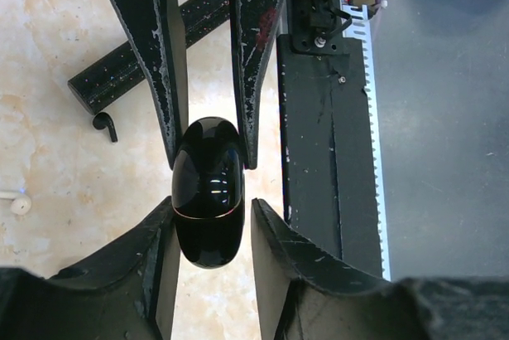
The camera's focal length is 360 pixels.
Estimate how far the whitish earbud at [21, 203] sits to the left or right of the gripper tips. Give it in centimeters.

Something like 17 cm to the left.

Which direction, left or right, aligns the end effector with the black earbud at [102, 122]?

From what I can see, left.

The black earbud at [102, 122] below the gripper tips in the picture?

No.

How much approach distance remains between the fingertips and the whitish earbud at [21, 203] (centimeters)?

Looks like 9 cm.

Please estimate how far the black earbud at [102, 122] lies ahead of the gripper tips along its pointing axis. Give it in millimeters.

Approx. 170 mm.

